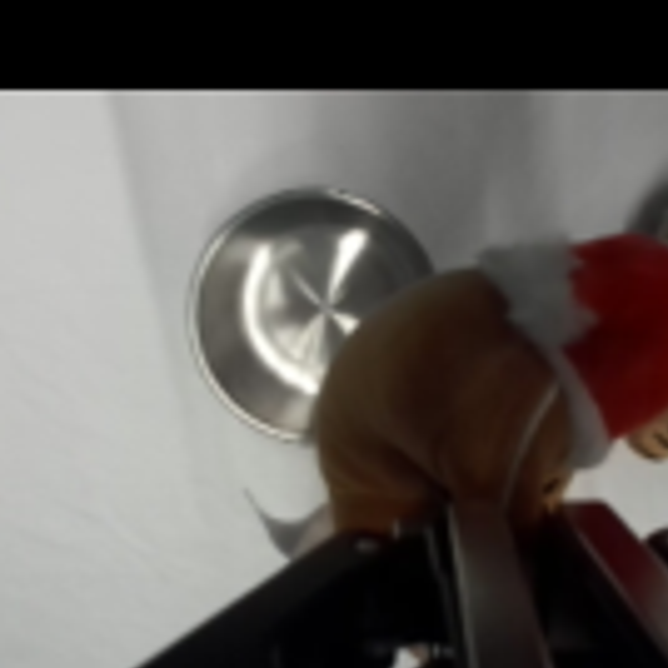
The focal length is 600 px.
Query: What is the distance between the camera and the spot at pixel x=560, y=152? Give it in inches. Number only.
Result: 13.0
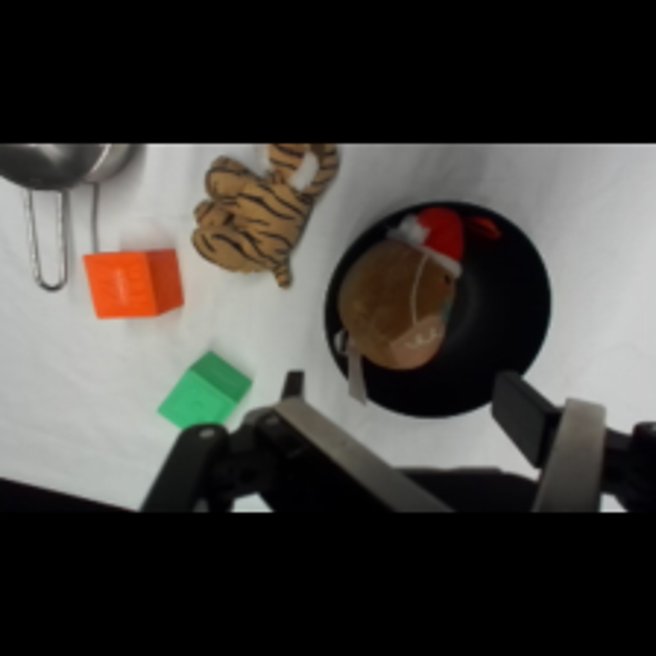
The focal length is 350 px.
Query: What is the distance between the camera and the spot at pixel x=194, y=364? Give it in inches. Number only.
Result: 12.7
